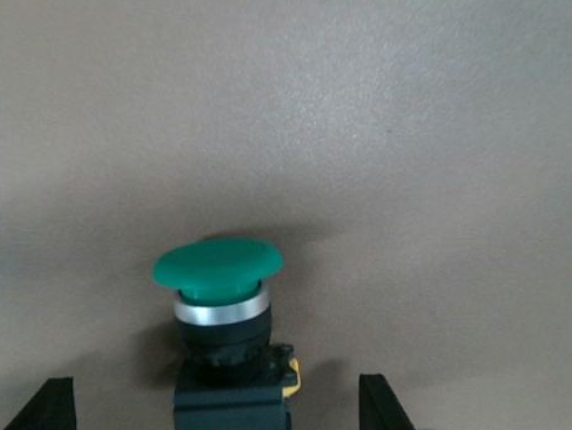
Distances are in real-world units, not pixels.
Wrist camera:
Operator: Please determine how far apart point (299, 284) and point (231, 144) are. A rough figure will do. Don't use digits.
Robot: Two inches
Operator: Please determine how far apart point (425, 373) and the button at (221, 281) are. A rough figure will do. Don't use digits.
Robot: Three inches
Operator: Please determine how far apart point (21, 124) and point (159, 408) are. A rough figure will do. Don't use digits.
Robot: Four inches
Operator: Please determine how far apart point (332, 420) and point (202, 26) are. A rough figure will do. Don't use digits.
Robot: Five inches
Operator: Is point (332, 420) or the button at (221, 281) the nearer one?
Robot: The button at (221, 281)
